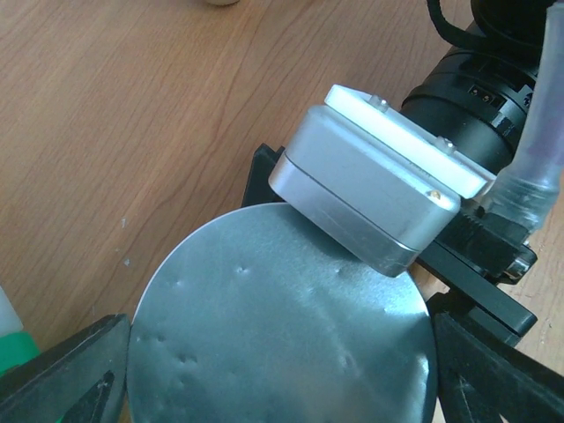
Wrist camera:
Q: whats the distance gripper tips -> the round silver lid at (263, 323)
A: About 8 mm straight-line.
